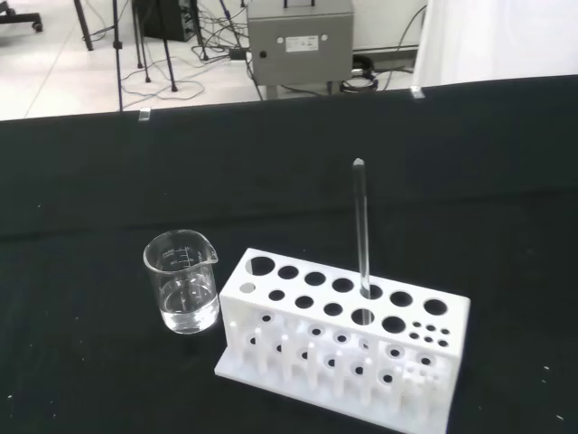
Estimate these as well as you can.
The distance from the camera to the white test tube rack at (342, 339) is twenty inches.
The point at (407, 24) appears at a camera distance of one hundred five inches.
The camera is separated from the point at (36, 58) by one hundred fifteen inches.
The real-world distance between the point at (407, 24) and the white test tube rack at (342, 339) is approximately ninety-six inches.
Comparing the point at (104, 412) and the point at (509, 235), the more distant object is the point at (509, 235).
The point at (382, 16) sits one hundred four inches from the camera.
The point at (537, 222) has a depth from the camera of twenty-nine inches.
